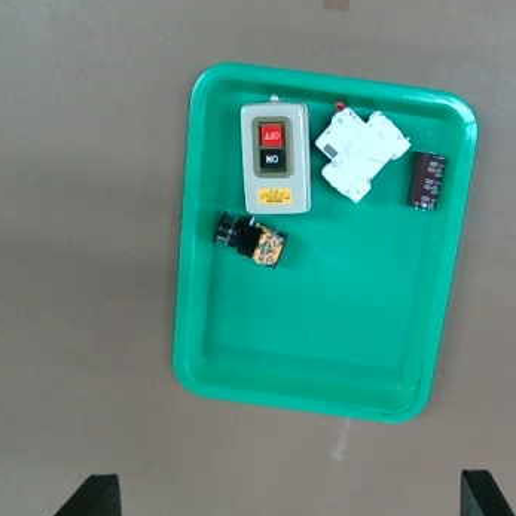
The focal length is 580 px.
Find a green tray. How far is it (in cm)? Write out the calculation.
Pixel: (330, 332)
Opposite edges: (293, 407), (339, 78)
Apparent size = √((339 - 293)² + (407 - 78)²) = 332 px
True size ≈ 33.3 cm
Distance from the camera = focal length × true size / apparent size = 580 × 33.3 / 332 = 58.2 cm
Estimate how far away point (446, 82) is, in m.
0.54
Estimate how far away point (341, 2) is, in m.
0.52
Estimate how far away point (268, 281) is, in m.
0.59
